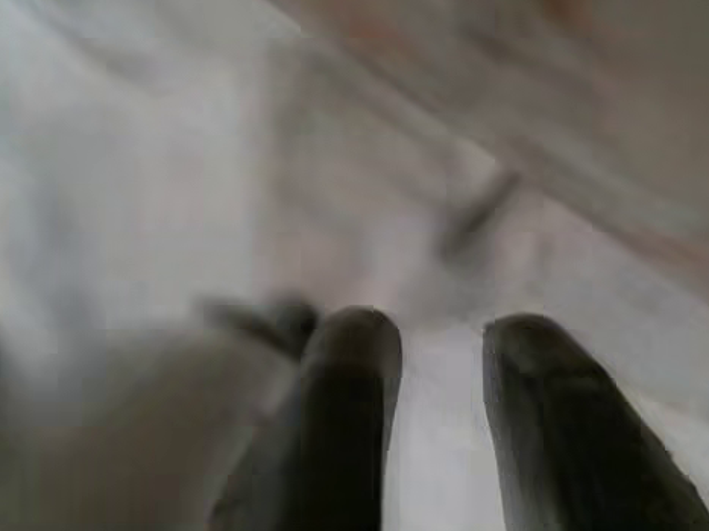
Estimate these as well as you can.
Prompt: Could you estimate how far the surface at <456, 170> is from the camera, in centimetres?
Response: Depth: 63.0 centimetres.

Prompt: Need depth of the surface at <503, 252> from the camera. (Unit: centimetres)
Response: 64.0 centimetres from the camera.

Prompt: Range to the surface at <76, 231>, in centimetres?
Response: It's 63.7 centimetres away.

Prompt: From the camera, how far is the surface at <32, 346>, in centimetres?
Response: The surface at <32, 346> sits about 64.7 centimetres away.

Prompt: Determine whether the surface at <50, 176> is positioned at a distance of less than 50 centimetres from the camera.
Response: No

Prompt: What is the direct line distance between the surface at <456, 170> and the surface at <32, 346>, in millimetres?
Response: My estimate is 471 millimetres.

